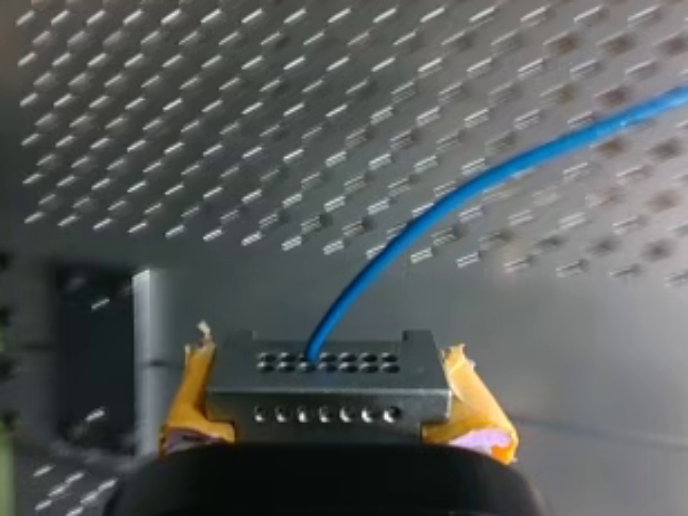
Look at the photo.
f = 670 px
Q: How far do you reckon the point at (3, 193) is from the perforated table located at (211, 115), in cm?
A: 12.3 centimeters
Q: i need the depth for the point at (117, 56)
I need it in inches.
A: 12.6 inches
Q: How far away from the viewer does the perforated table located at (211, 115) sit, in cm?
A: 31.3 centimeters
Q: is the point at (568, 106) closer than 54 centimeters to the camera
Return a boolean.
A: True
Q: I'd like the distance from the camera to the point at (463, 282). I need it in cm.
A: 29.2 centimeters
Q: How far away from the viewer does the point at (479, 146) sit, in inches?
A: 11.2 inches
